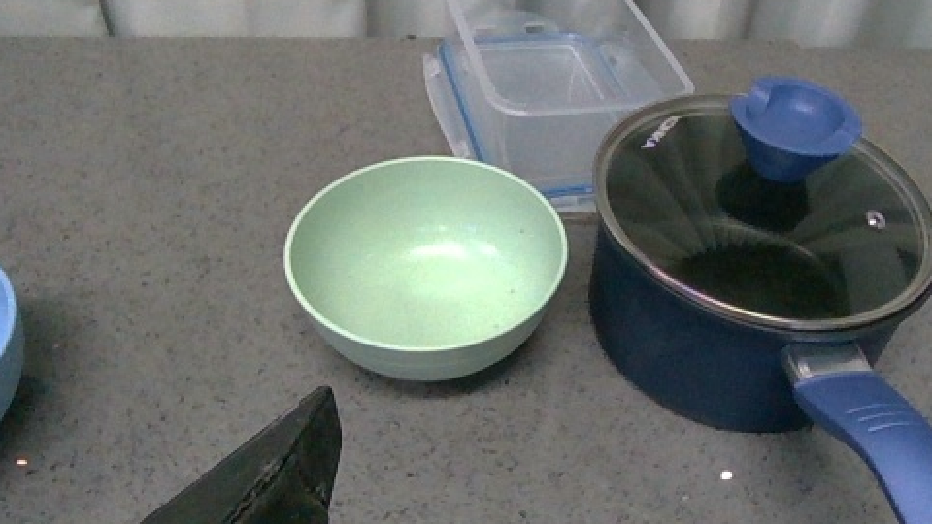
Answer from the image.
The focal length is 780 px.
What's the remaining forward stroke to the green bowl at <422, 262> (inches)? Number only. 11.2
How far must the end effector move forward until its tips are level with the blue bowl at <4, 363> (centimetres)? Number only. 16.1
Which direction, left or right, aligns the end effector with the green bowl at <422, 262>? left
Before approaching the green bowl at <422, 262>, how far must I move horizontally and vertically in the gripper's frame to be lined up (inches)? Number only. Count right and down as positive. [-3.8, 6.2]
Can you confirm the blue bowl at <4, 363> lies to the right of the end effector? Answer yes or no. No.
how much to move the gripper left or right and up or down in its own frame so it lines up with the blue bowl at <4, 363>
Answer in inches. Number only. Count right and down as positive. [-9.4, 5.0]
